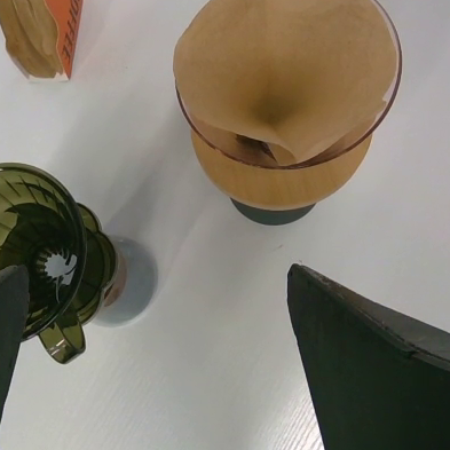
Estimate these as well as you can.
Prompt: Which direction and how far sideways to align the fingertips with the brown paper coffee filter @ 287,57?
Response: right: 7.9 cm

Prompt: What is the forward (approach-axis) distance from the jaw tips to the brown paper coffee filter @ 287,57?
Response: ~16.9 cm

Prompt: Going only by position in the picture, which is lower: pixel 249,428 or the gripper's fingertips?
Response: pixel 249,428

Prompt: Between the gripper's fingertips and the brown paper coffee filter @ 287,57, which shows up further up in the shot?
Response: the brown paper coffee filter @ 287,57

